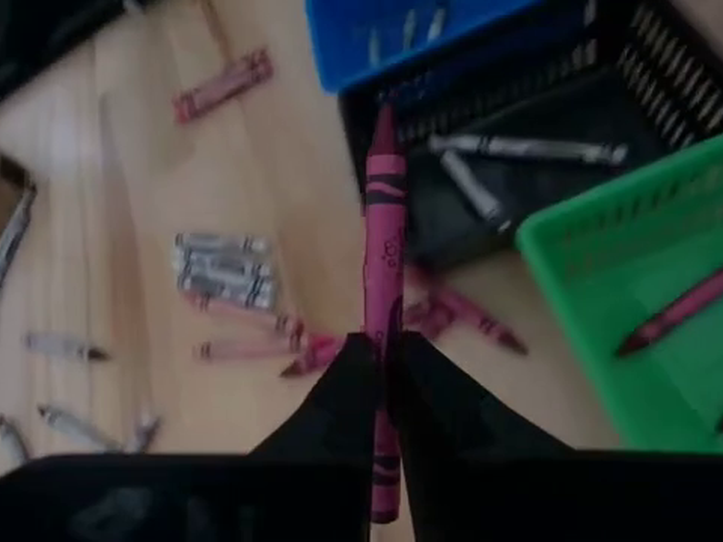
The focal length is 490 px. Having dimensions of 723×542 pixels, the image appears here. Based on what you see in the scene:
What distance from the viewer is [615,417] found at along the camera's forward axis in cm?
15.9

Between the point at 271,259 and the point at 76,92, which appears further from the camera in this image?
the point at 76,92

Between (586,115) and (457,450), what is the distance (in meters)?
0.255

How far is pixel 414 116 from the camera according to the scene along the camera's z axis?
282 mm

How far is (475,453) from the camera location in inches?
2.34

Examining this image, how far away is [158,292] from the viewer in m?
0.331

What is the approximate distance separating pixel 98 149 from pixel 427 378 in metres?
0.452

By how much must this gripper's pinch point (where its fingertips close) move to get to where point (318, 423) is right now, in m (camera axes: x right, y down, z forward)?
(-0.011, 0.001, -0.044)

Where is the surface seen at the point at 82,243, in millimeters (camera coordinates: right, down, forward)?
(-229, -23, 387)

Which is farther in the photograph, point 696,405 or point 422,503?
point 696,405

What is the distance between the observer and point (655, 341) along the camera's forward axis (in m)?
0.208

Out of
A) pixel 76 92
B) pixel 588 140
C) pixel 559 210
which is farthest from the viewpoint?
pixel 76 92

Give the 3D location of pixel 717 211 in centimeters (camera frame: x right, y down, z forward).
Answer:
(15.0, -2.5, 21.1)

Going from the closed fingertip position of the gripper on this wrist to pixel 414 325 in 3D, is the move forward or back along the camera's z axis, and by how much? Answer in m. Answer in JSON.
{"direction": "forward", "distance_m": 0.142}

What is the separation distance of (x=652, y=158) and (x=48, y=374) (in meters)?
0.401

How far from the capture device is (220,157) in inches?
14.41

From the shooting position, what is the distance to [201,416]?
0.278m

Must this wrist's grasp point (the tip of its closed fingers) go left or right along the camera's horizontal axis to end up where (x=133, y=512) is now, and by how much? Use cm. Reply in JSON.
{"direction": "left", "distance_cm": 2.1}

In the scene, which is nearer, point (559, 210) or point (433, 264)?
point (559, 210)

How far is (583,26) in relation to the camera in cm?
25.4

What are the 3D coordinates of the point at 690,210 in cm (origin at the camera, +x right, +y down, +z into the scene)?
(13.6, -2.5, 20.7)

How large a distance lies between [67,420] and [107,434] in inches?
1.53

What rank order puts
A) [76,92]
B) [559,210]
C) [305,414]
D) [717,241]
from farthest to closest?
[76,92]
[717,241]
[559,210]
[305,414]

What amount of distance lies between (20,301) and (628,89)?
0.456 metres

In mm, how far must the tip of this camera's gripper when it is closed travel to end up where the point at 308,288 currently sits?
183

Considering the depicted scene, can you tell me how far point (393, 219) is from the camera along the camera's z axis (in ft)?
0.327

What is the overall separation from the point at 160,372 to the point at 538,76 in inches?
11.21
